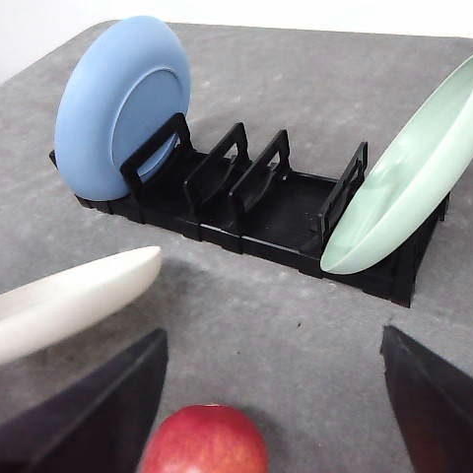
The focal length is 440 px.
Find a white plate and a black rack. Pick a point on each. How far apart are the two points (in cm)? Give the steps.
White plate: at (33, 315), depth ≈ 27.3 cm
Black rack: at (257, 207), depth ≈ 47.1 cm
Difference in the image plane ≈ 15.1 cm
Depth difference = 47.1 - 27.3 = 19.8 cm
Total distance = √(difference in the image plane² + depth difference²) = √(15.1² + 19.8²) = 24.9 cm
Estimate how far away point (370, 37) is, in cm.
70.9
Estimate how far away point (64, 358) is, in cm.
39.8
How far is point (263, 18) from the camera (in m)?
0.81
